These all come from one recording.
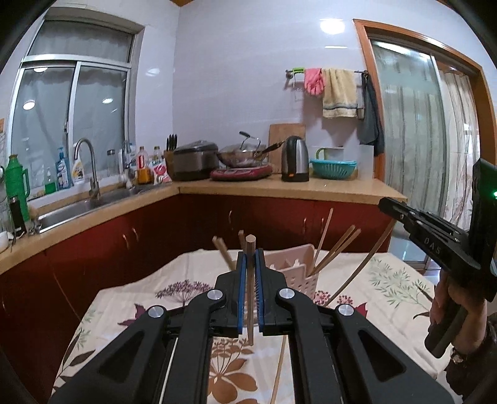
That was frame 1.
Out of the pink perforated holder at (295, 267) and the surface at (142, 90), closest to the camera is the pink perforated holder at (295, 267).
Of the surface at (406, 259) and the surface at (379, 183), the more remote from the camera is the surface at (406, 259).
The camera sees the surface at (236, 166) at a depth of 1057 millimeters.
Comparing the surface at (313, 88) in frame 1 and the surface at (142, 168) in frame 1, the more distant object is the surface at (142, 168) in frame 1.
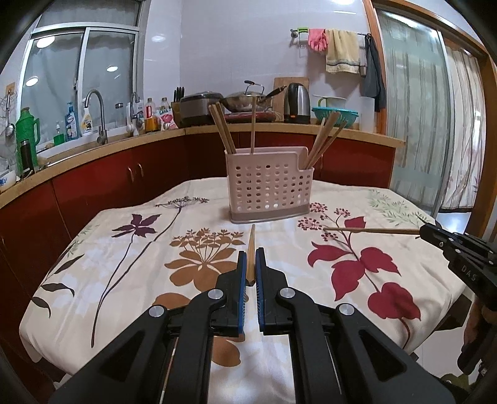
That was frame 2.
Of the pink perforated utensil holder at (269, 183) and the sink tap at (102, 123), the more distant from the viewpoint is the sink tap.
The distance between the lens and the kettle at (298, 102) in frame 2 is 832 millimeters.
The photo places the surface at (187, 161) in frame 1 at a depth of 1088 millimeters.
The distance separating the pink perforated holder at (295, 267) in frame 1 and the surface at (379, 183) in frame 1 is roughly 883 millimeters.
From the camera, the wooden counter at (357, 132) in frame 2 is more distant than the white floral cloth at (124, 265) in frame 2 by 366 millimeters.
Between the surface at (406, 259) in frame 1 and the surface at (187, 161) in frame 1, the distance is 2027 millimeters.
